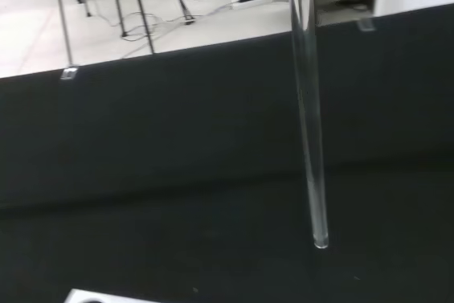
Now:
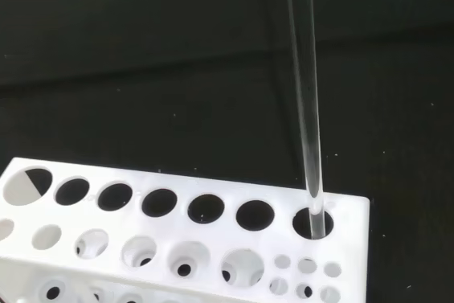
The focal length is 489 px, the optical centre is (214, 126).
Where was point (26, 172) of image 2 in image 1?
out of view
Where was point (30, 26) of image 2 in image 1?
[81, 141]
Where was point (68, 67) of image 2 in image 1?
[114, 181]
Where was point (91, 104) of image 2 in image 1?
[134, 220]
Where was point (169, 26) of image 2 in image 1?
[203, 143]
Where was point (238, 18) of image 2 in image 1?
[264, 136]
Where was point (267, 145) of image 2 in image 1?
[293, 267]
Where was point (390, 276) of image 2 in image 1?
out of view
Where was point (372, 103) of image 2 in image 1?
[388, 226]
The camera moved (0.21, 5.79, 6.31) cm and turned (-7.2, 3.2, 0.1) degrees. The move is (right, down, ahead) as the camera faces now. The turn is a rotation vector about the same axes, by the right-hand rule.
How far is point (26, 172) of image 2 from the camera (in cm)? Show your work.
Match in image 1: out of view, so can't triangulate
Depth by eye ~ 32.9 cm
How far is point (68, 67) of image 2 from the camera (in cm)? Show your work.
Match in image 1: (114, 181)
Lens distortion: small
With the camera's turn undone = (114, 181) rotated by (7.2, -3.2, -0.1) degrees = (86, 120)
Parallax in y = 120 - 67 = 53 px
Pixels from centre = 120 - 126 = -6 px
Depth = (focal length * move down - pixels from centre * move ahead) / parallax = (489 * 5.79 - (-6) * 6.31) / 53 = (2831.31 - (-37.86)) / 53 = 2869.17 / 53 = 54.1 cm
